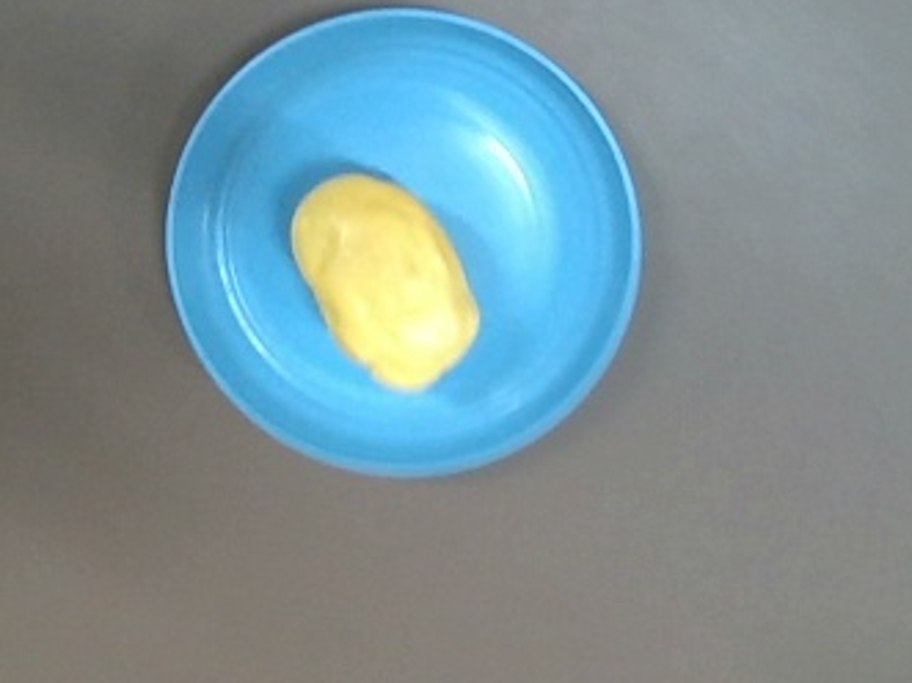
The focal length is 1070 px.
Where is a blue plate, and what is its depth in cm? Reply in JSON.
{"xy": [422, 100], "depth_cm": 43.3}
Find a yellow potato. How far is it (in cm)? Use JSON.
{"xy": [376, 254], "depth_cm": 41.4}
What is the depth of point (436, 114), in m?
0.43
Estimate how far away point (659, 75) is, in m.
0.42
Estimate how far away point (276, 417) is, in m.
0.47
